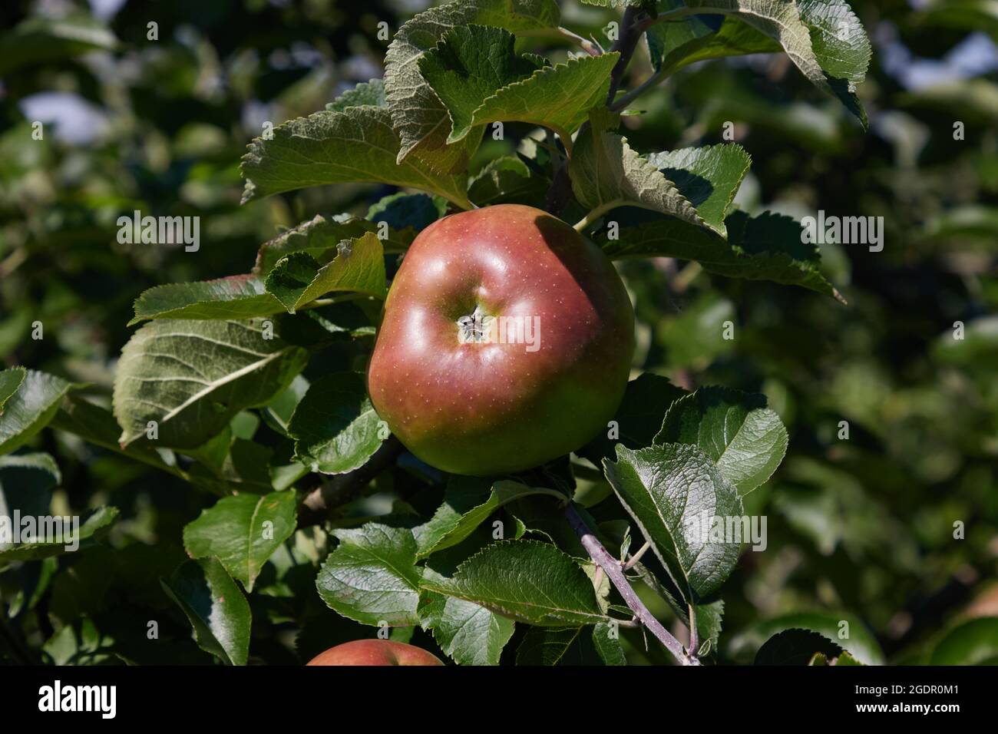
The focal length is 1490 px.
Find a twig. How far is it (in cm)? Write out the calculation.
Location: (625, 586)
Endpoints: (565, 508), (687, 664)
Apparent size = √((687 − 565)² + (664 − 508)²) = 198 px
Actual size ≈ 5.7 cm
Depth = focal length × actual size ÷ apparent size = 1490 × 5.7 ÷ 198 = 42.9 cm
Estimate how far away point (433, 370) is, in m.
0.437
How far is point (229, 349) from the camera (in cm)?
50.2
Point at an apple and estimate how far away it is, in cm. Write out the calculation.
Location: (501, 342)
Endpoints: (423, 459), (575, 232)
Apparent size = √((575 − 423)² + (459 − 232)²) = 273 px
Actual size ≈ 8.1 cm
Depth = focal length × actual size ÷ apparent size = 1490 × 8.1 ÷ 273 = 44.2 cm
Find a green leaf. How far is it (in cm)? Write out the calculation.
Location: (732, 255)
Endpoints: (601, 233), (818, 261)
Apparent size = √((818 − 601)² + (261 − 233)²) = 219 px
Actual size ≈ 7.0 cm
Depth = focal length × actual size ÷ apparent size = 1490 × 7.0 ÷ 219 = 47.6 cm
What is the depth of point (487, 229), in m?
0.451
